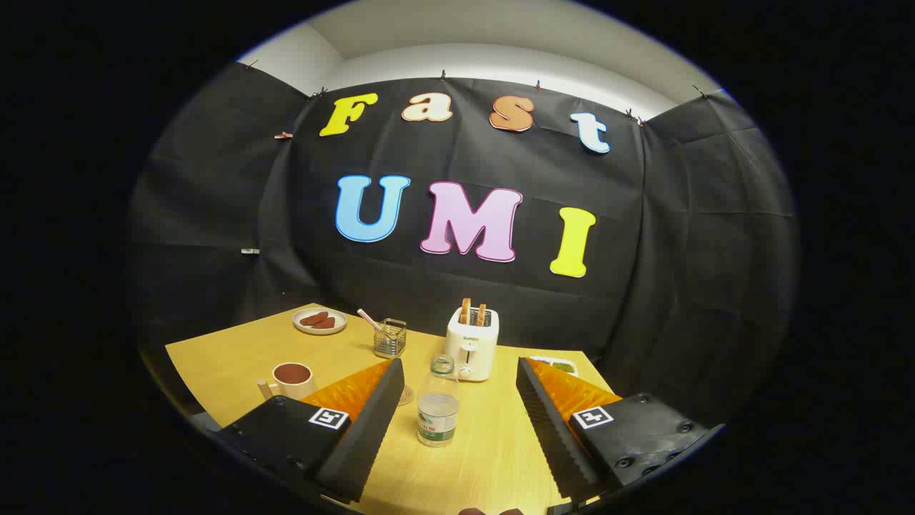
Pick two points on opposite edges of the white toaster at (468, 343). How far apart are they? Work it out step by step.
Real size: about 11.5 cm
Edges: (446, 341), (496, 347)
Size in the image = sqrt((496 - 446)^2 + (347 - 341)^2) = 50 px
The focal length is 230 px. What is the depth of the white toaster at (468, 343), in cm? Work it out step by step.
Distance from the camera = focal length * real size / size in the image = 230 * 11.5 / 50 = 52.9 cm
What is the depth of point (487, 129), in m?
0.824
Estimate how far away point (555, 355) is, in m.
0.686
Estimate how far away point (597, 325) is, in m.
0.844
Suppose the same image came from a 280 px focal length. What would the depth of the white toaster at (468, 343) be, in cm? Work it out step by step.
Distance from the camera = focal length * real size / size in the image = 280 * 11.5 / 50 = 64.4 cm
